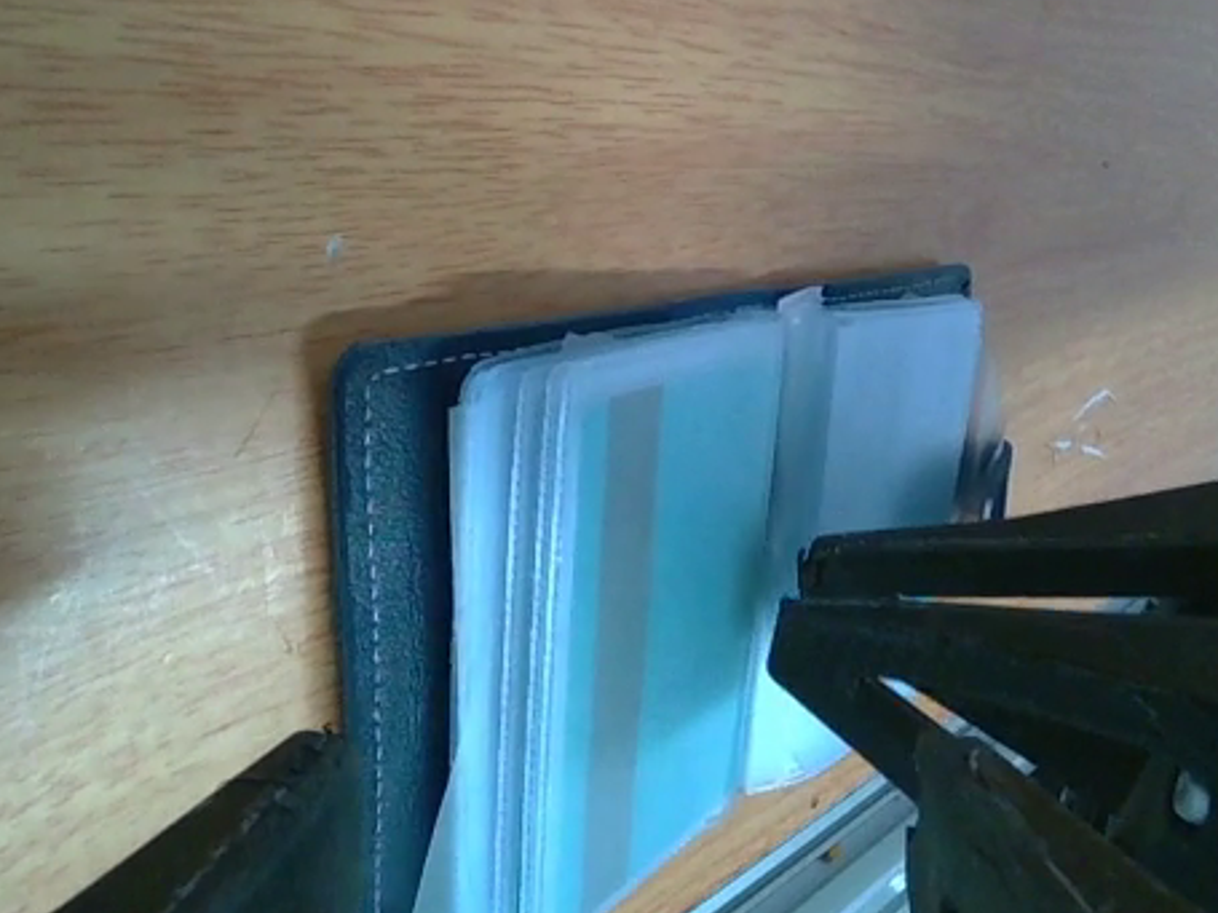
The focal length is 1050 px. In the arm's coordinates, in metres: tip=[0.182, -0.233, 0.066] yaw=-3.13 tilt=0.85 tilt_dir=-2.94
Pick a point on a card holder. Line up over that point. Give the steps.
Card holder: pixel (397, 386)
Spot straight below the gripper: (300, 593)
Offset right in the picture ≈ 0.011 m
Offset up in the picture ≈ 0.026 m
Picture right, in the arm's axes = (cos(yaw), sin(yaw)) = (cos(-3.13), sin(-3.13)) = (-1.000, -0.012)
Picture up, in the arm's axes = (-sin(yaw), cos(yaw)) = (0.012, -1.000)
Move = offset right · picture right + offset up · picture up = 0.011 · (-1.000, -0.012) + 0.026 · (0.012, -1.000) = (-0.011, -0.026) m
New position = tip + move = (0.182, -0.233) + (-0.011, -0.026) = (0.171, -0.259) m
Length of the move = √((-0.011)² + (-0.026)²) = 0.028 m
Lined up already (within 0.02 m)? 0.028 ≥ 0.02, so no
